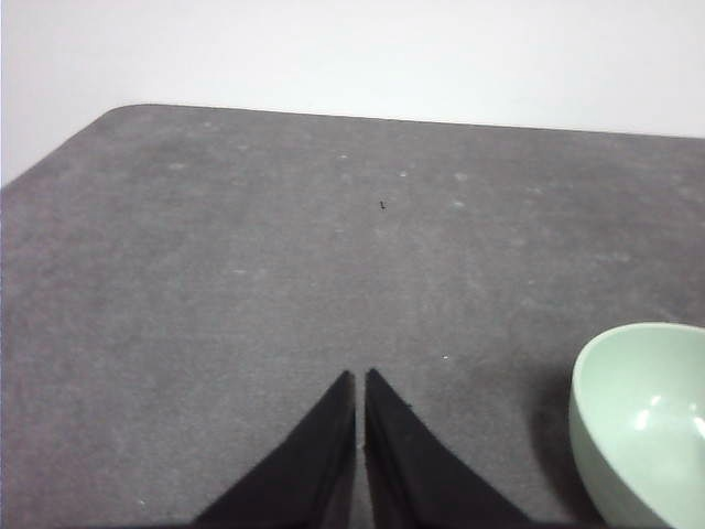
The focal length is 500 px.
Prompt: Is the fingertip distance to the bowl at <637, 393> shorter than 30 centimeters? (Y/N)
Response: Y

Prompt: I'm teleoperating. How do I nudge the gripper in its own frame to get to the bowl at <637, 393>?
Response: 14.3 centimeters right / 8.4 centimeters down / 11.8 centimeters forward

